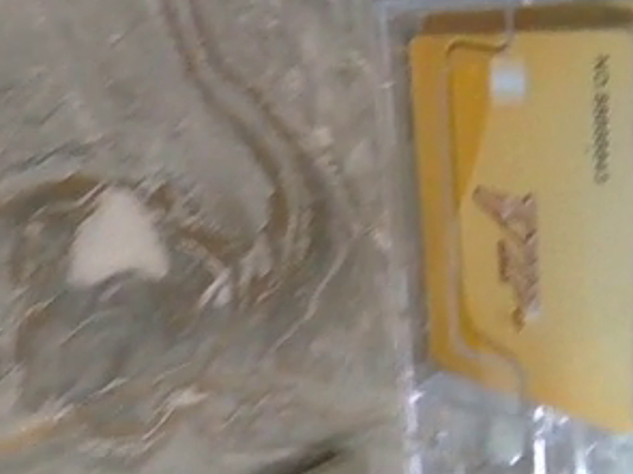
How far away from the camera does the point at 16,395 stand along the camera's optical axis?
13.9 cm

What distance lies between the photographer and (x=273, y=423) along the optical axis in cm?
18.9

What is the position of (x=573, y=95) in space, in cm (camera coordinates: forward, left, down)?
(17.5, -5.1, -2.8)

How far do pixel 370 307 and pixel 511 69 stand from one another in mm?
65

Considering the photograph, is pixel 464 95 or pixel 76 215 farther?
pixel 464 95

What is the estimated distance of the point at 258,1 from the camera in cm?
16.8

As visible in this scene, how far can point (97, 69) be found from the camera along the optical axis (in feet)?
0.467

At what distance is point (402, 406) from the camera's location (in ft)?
0.739

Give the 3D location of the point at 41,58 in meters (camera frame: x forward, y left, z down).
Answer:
(0.134, 0.045, -0.029)

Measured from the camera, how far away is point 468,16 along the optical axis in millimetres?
189

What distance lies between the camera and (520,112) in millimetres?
184

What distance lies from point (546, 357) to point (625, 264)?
31 millimetres

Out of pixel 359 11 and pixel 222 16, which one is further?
pixel 359 11

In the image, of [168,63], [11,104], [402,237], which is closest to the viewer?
[11,104]

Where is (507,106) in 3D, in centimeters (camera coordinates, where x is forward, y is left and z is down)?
(18.6, -4.0, -2.8)

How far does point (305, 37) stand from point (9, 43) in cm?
7.0

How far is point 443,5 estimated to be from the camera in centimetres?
21.5

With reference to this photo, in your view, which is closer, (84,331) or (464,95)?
(84,331)

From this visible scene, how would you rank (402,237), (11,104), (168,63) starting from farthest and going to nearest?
1. (402,237)
2. (168,63)
3. (11,104)

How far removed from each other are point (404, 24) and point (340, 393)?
8.9cm

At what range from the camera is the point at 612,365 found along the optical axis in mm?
188

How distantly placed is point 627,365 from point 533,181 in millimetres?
43

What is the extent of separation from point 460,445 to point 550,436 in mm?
56
